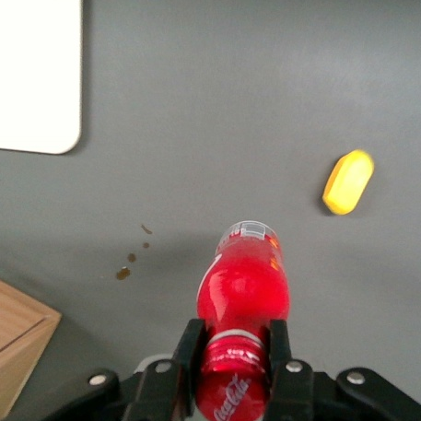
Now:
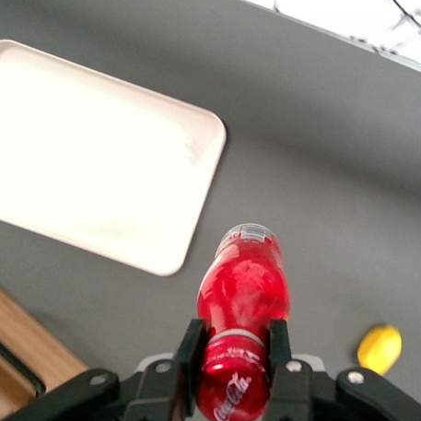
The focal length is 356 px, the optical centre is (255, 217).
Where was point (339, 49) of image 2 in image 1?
out of view
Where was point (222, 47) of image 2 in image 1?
out of view
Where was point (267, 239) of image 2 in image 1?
moved
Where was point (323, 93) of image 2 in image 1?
out of view
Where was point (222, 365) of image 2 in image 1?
moved
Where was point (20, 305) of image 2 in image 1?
out of view
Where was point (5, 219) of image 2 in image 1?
out of view
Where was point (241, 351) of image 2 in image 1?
moved
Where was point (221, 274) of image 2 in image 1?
moved
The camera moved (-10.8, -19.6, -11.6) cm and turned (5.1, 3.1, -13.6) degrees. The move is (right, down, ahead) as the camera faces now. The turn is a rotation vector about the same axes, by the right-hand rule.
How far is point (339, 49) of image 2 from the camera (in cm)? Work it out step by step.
Match in image 1: out of view, so can't triangulate
Estimated depth ≈ 55.3 cm
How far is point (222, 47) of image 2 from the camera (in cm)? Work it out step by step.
Match in image 1: out of view, so can't triangulate
Estimated depth ≈ 54.7 cm
